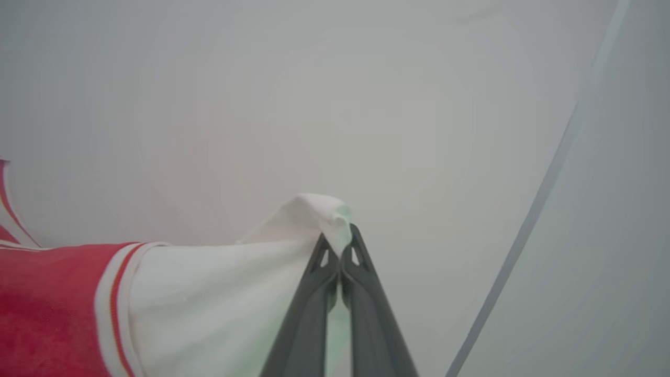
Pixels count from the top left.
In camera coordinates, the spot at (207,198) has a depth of 13.6 inches.
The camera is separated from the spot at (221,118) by 12.8 inches.
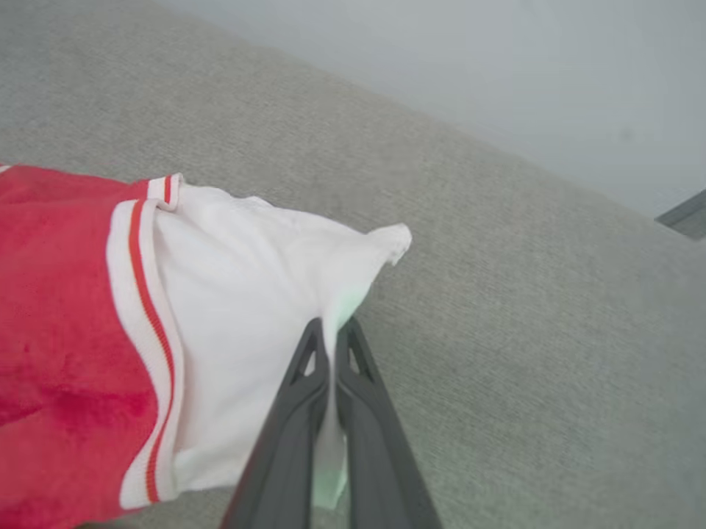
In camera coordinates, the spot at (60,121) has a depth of 8.1 inches.
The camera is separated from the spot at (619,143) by 15.0 inches.
